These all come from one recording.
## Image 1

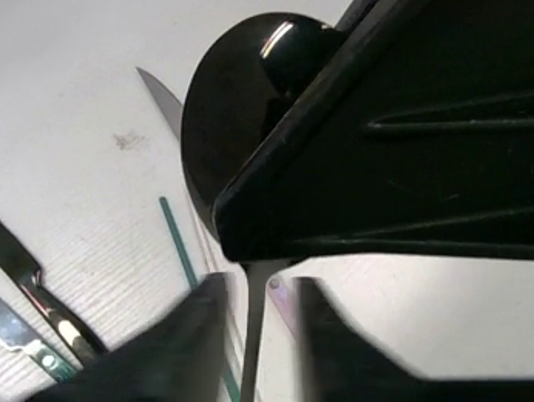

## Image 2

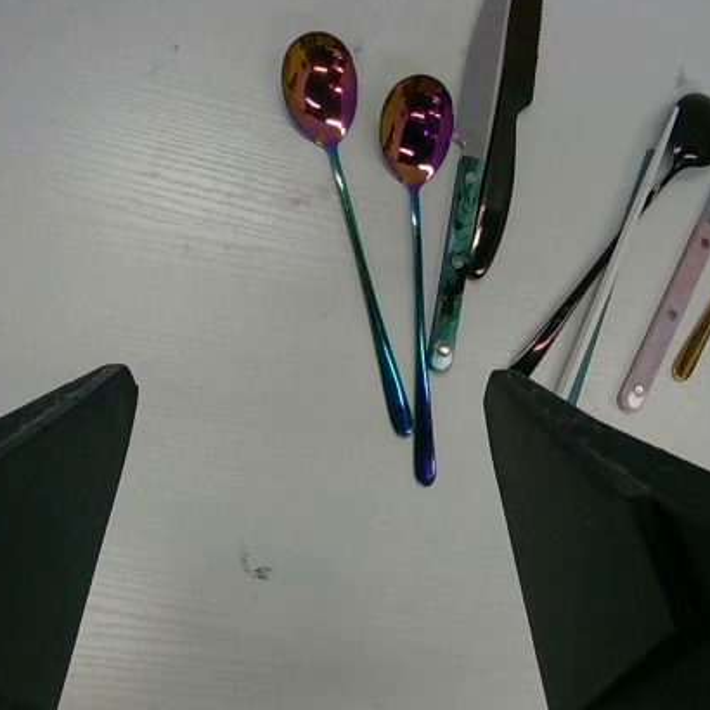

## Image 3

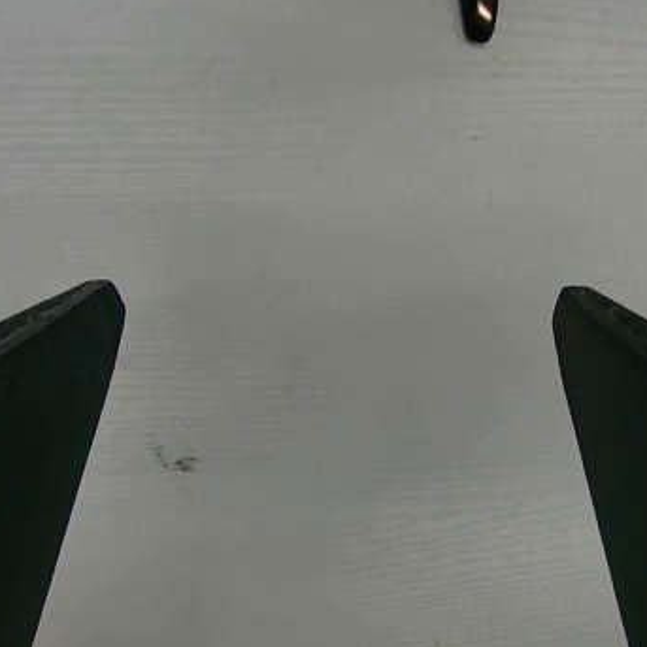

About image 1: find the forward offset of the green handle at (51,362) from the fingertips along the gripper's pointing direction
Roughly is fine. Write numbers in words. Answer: eight centimetres
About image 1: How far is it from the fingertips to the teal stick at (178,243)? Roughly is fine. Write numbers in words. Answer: twenty-five centimetres
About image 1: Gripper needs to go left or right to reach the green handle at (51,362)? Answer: left
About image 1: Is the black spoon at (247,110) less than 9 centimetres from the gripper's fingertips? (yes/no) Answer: yes
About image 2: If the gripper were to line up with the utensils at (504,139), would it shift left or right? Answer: right
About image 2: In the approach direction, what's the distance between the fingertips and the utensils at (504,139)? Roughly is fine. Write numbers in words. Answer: twenty-two centimetres
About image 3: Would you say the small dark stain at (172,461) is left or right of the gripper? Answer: left
